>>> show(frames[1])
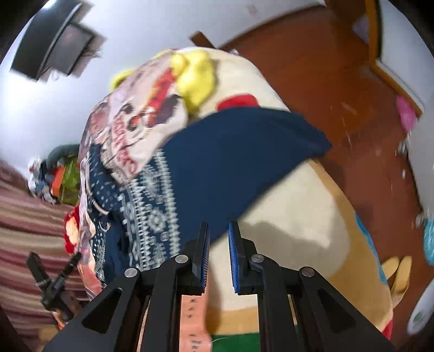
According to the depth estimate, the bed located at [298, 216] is 14.3 centimetres from the camera.
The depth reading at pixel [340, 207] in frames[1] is 13.4 centimetres.
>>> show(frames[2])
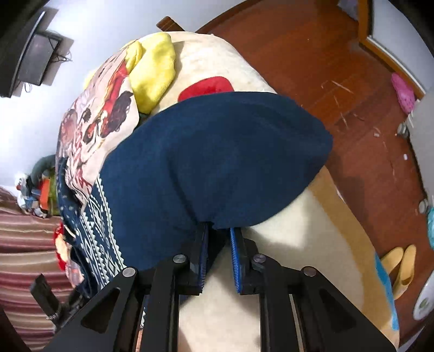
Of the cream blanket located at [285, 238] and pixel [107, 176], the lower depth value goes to the cream blanket located at [285, 238].
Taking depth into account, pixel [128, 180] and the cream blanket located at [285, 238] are 12.0 centimetres apart.
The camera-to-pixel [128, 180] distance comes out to 11.8 centimetres.
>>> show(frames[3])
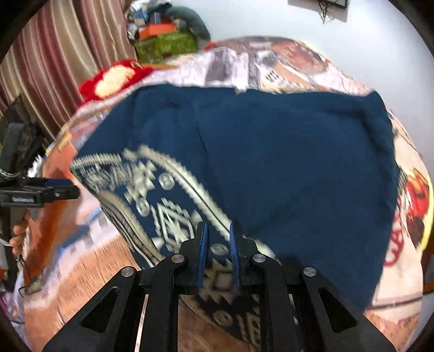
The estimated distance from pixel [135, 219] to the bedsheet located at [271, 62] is 46.4 centimetres.
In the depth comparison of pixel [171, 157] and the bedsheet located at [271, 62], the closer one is pixel [171, 157].
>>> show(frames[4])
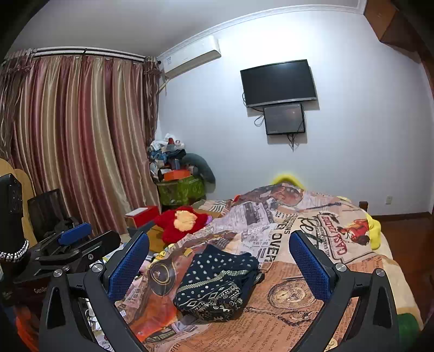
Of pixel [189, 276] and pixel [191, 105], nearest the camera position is pixel [189, 276].
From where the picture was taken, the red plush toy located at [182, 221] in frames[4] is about 83.4 centimetres away.
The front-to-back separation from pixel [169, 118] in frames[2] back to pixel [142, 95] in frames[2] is 10.0 centimetres.
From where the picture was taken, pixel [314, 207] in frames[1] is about 14.2 centimetres away.
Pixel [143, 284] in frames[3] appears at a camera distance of 6.1 centimetres.
